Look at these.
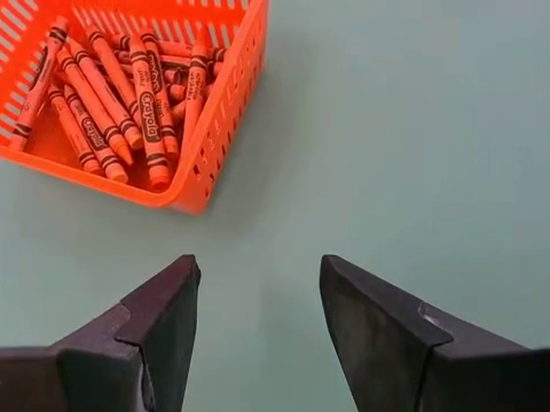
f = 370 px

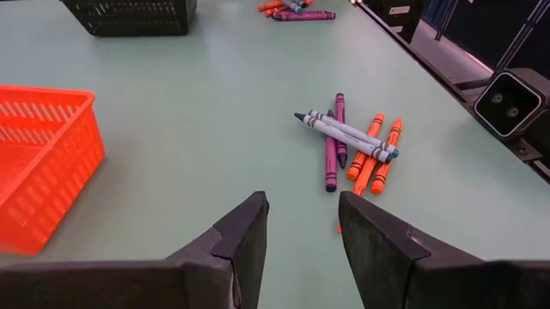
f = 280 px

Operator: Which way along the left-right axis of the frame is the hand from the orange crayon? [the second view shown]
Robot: Left.
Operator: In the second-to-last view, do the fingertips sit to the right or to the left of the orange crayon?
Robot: Right.
